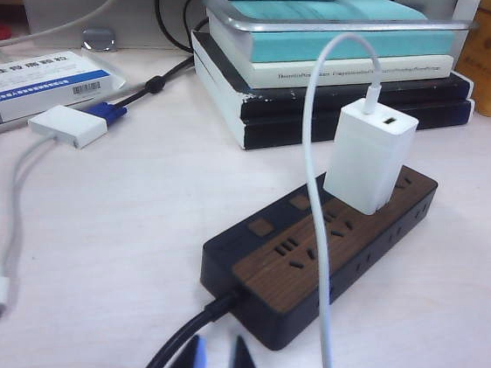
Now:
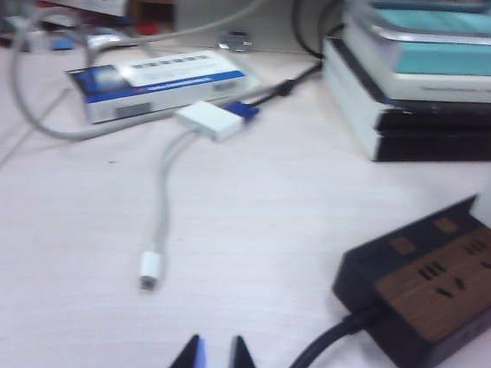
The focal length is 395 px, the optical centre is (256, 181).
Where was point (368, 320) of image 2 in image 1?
[228, 304]
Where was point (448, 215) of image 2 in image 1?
[302, 192]
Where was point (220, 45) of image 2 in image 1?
[84, 45]
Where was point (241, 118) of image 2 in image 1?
[104, 120]
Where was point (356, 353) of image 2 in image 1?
[222, 338]
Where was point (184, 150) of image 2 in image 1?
[41, 160]
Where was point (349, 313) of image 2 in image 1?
[212, 301]
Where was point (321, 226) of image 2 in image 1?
[191, 220]
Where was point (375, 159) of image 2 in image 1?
[245, 148]
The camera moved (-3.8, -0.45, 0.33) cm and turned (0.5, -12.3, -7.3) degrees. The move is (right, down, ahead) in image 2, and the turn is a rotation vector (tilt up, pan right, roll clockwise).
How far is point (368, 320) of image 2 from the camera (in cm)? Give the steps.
Same point in image 1: (228, 304)
Lens distortion: small
With the camera's turn undone = (228, 304) rotated by (-0.5, 12.3, 7.3) degrees = (297, 309)
Disparity in x = 297 - 368 = -71 px
Pixels from centre = 297 - 256 = 41 px
Depth = (focal length * move right - pixels from centre * move ahead) / disparity = (395 * (-3.8) - 41 * 0.33) / (-71) = (-1501 - 13.53) / (-71) = -1514.53 / (-71) = 21.3 cm
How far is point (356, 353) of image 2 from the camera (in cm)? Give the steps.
Same point in image 1: (222, 338)
Lens distortion: small
With the camera's turn undone = (222, 338) rotated by (-0.5, 12.3, 7.3) degrees = (287, 342)
Disparity in x = 287 - 356 = -69 px
Pixels from centre = 287 - 256 = 31 px
Depth = (focal length * move right - pixels from centre * move ahead) / disparity = (395 * (-3.8) - 31 * 0.33) / (-69) = (-1501 - 10.23) / (-69) = -1511.23 / (-69) = 21.9 cm
